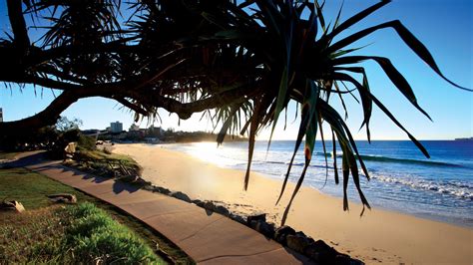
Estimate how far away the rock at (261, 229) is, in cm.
462.1
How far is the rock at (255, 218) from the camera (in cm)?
496.1
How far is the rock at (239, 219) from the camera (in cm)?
523.4
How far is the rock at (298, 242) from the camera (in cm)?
405.1
